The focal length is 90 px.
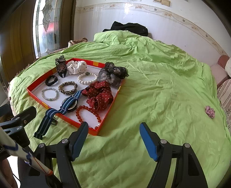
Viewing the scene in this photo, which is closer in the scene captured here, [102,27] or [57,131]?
[57,131]

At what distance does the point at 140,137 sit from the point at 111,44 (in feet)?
2.24

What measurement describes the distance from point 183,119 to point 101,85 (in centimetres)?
28.4

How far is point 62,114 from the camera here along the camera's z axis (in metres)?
0.17

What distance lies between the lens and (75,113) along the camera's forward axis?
19.0 centimetres

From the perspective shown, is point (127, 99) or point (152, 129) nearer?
point (152, 129)

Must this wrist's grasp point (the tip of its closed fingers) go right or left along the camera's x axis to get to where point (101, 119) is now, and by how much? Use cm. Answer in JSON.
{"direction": "left", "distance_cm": 2.8}

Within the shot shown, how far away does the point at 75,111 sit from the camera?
19.3cm

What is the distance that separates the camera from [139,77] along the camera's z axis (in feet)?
1.20

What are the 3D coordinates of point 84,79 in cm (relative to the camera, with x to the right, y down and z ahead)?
(-10.0, -6.8, 28.3)

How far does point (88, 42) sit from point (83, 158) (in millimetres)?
720

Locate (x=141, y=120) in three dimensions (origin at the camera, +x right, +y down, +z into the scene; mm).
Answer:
(64, 50, 197)

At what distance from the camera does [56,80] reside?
0.808 ft

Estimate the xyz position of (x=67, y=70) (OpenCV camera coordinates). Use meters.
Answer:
(-0.176, -0.112, 0.293)

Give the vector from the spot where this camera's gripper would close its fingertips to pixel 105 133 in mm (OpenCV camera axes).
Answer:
(-17, 31, 37)

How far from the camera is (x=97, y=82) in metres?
0.24

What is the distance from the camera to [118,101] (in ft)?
0.80

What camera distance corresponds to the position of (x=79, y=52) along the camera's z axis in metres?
0.50

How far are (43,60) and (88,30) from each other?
836 millimetres

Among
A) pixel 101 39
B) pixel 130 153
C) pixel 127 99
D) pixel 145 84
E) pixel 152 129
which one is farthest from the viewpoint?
pixel 101 39

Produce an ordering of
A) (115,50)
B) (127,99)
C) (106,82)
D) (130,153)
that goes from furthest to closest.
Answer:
(115,50), (127,99), (106,82), (130,153)

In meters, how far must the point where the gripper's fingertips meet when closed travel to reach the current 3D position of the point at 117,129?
0.05

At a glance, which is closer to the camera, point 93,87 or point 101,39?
point 93,87

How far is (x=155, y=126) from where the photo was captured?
0.20 m

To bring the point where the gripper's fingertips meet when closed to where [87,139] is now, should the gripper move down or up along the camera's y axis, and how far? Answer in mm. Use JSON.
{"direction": "down", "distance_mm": 38}

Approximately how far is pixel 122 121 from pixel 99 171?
0.390ft

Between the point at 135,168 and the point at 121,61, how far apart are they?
1.611 ft
